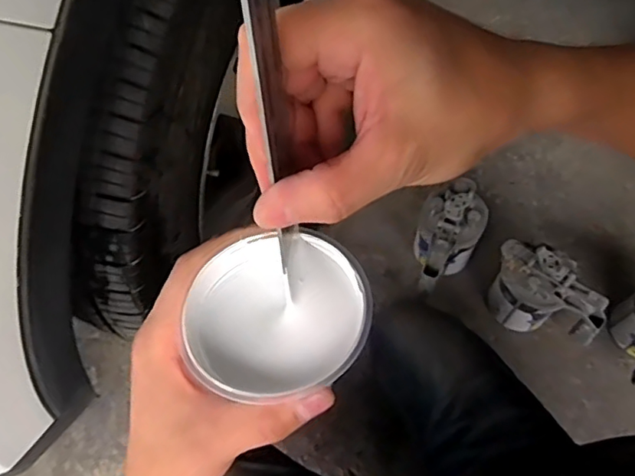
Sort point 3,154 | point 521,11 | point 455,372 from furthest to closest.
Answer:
point 521,11 → point 455,372 → point 3,154

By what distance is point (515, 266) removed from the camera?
34.12 inches

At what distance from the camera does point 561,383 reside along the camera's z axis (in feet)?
3.044

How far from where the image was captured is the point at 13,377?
1.358 feet

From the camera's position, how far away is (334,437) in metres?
0.916

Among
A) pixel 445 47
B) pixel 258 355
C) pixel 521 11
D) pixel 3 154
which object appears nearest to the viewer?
pixel 445 47

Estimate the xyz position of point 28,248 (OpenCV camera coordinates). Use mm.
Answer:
(-187, 7, 357)

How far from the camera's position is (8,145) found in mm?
307

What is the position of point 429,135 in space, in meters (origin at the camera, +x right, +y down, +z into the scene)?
(0.041, -0.037, 0.199)

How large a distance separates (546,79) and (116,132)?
0.356 metres

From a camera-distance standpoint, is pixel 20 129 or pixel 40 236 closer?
pixel 20 129

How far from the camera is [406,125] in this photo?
0.197 m

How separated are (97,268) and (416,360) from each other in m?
0.452

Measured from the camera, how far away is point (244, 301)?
26.9 centimetres

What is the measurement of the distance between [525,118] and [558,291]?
2.321 feet

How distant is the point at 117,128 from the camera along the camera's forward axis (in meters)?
0.455

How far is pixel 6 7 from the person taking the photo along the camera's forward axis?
0.268 meters

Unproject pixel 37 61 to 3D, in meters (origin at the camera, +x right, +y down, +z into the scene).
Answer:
(-0.152, -0.096, 0.298)

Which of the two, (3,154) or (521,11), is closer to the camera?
(3,154)

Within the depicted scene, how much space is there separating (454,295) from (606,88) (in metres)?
0.794

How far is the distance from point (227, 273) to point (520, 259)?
69.7cm

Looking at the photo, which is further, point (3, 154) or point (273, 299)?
point (3, 154)

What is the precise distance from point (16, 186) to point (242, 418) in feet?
0.654
